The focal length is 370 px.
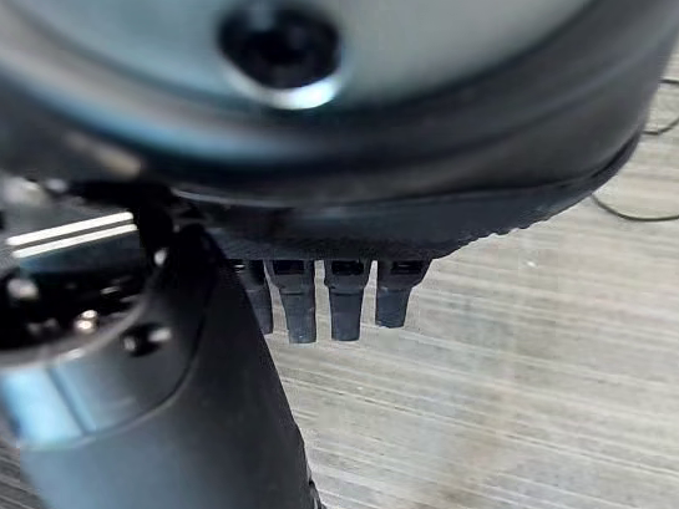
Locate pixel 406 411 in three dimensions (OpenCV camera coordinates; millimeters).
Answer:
(103, 241, 559)

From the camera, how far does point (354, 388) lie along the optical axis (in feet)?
1.92

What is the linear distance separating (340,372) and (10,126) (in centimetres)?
59.4

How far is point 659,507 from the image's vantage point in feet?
1.50

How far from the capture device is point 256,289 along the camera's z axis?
128 mm

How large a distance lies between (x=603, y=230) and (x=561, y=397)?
267mm

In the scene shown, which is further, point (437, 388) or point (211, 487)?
point (437, 388)

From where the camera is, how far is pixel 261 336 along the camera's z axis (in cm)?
6.7

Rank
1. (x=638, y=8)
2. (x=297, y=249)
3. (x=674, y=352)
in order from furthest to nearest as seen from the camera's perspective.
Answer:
(x=674, y=352) → (x=297, y=249) → (x=638, y=8)

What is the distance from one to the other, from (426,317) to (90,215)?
1.930ft

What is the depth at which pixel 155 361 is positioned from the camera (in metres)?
0.05

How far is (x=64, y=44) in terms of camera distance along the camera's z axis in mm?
40

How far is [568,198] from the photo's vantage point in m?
0.07

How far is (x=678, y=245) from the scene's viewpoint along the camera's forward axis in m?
0.56

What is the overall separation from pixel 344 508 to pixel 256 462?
587mm

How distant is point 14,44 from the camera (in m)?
0.04

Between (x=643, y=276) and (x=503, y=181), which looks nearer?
(x=503, y=181)

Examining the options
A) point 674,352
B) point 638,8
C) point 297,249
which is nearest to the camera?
point 638,8

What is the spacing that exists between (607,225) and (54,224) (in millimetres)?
709

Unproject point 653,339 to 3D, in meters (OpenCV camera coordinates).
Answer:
(0.445, 0.121, 0.526)

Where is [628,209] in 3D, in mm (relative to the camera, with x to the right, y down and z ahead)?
(450, -69, 593)

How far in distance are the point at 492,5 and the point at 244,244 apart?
0.05 metres

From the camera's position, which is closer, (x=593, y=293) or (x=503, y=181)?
(x=503, y=181)
